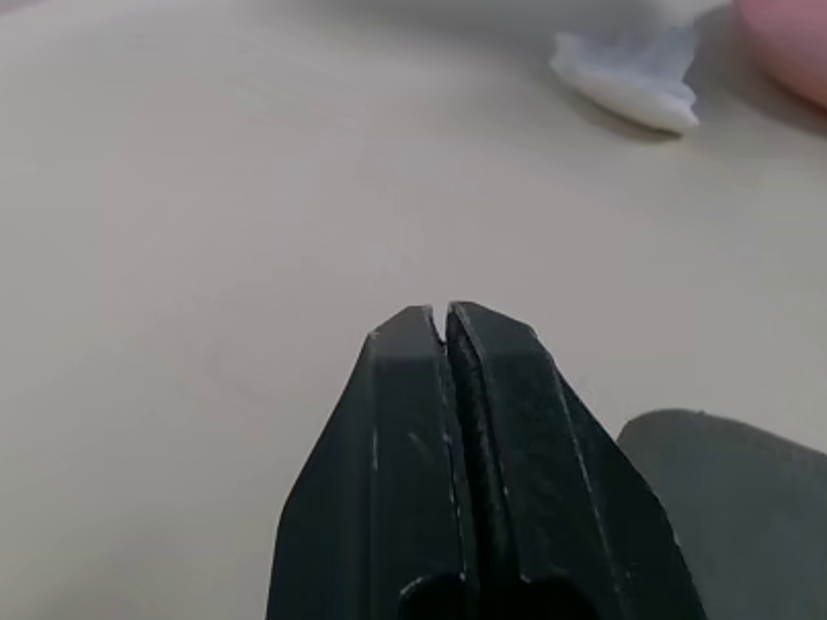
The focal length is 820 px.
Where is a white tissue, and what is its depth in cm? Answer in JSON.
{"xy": [633, 76], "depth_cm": 34.8}
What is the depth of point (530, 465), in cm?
6.6
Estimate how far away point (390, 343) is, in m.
0.08
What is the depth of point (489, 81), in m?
0.37
